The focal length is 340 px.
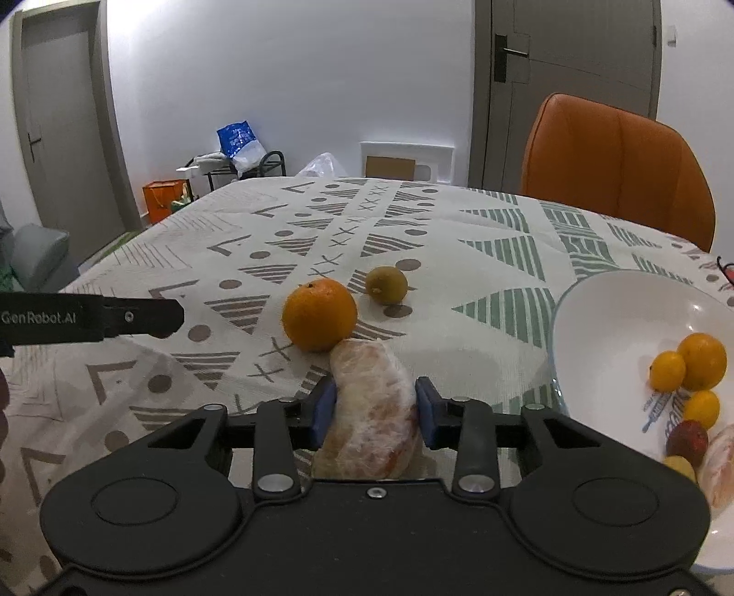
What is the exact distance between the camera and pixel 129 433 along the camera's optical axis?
14.3 cm

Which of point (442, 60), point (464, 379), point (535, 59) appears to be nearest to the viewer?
point (464, 379)

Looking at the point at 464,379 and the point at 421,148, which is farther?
the point at 421,148

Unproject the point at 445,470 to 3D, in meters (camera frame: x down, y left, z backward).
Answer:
(0.073, -0.029, -0.134)

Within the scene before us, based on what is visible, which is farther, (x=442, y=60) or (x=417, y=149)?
(x=417, y=149)

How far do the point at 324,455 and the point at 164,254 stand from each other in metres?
0.298

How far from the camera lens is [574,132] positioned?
0.510m

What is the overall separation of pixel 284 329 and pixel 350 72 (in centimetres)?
163.8

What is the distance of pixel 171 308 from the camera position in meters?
0.147

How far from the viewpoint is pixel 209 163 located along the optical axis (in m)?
1.702

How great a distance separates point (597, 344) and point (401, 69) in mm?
1588

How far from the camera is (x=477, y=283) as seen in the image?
0.771ft

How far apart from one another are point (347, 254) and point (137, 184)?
2715mm

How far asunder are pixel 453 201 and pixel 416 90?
51.57 inches

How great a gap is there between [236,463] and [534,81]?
1.642 m

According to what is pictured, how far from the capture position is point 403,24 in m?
1.172

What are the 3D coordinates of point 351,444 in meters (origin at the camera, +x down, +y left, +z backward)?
(0.046, 0.008, -0.105)

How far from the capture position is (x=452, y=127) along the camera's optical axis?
4.653 feet

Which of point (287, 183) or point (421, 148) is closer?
point (287, 183)

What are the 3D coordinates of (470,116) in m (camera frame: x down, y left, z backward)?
(-0.850, -0.425, -1.361)

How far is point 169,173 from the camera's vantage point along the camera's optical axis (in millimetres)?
2003

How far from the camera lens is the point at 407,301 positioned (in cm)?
22.9

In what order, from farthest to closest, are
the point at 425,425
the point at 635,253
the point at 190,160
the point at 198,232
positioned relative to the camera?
the point at 190,160, the point at 198,232, the point at 635,253, the point at 425,425
